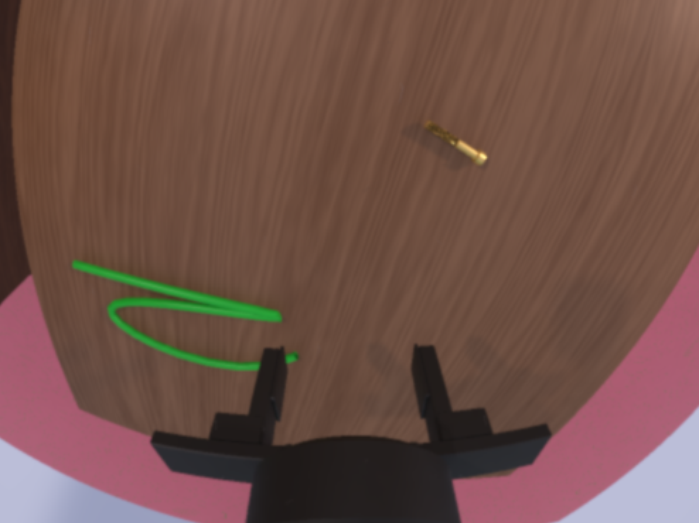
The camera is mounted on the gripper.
Operator: I'd like the distance from the camera to point (541, 84). Use inches.
Robot: 6
Operator: How much distance separates the camera from the bolt at pixel (457, 143)? Use inches.
Robot: 7
Operator: What's the z-distance of point (430, 45) from the camera? Use inches.
Robot: 6
Operator: Who is nearer to the camera, point (327, 81) or point (229, 318)?
Robot: point (327, 81)
Operator: Calculate the distance from the bolt at pixel (457, 143) to point (430, 45). Use inches.
Robot: 2
